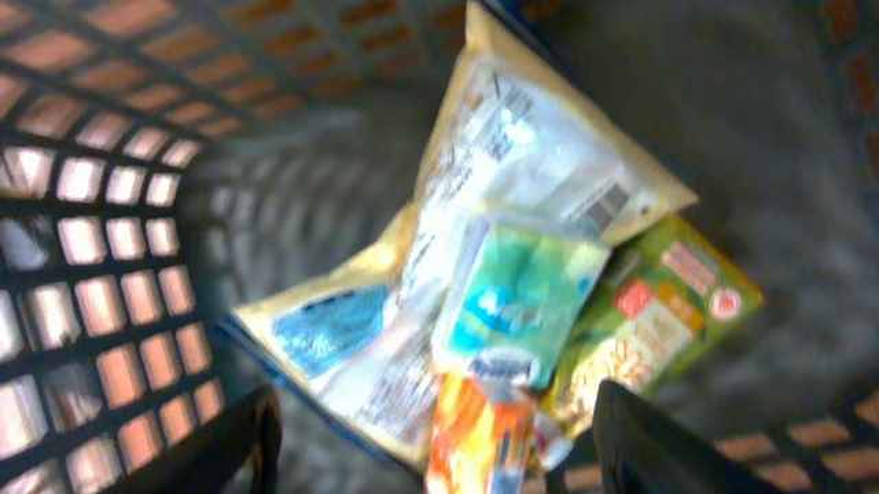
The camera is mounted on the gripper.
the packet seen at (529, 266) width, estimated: 6 cm
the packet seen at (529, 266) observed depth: 19 cm
